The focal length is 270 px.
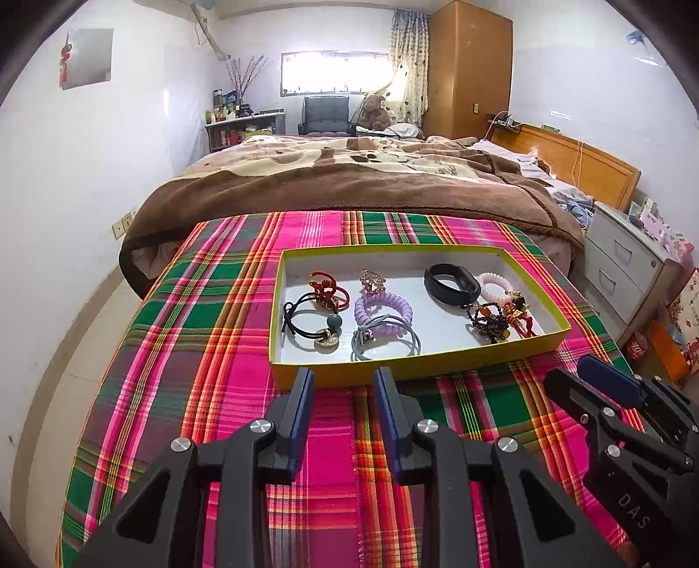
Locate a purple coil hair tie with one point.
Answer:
(362,307)

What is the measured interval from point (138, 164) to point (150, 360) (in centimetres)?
179.9

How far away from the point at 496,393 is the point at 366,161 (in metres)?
1.019

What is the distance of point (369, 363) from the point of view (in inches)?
6.86

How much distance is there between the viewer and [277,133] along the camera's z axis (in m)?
2.175

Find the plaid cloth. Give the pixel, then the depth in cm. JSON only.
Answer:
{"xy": [210, 306], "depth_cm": 25.8}

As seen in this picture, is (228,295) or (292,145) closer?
(228,295)

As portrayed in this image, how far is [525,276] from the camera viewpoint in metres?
0.269

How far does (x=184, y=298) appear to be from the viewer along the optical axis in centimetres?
26.6

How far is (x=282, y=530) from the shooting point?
0.374 ft

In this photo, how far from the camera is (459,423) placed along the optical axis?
17.1 cm

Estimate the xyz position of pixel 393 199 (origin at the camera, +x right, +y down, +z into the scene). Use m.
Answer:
(0.135, -0.304, 0.717)

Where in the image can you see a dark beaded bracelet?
(492, 326)

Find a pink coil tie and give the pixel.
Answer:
(492, 278)

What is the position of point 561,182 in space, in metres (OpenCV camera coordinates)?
(1.186, -0.677, 1.004)

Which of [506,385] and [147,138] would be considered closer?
[506,385]

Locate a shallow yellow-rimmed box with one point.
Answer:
(393, 366)

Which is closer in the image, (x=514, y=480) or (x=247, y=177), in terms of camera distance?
(x=514, y=480)

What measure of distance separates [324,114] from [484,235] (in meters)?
2.596

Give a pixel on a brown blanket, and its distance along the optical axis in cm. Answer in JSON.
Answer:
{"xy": [350, 175], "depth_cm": 80.6}

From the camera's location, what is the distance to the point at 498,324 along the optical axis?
212 mm

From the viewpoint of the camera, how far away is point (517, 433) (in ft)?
0.524

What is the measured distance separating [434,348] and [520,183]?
4.087 feet
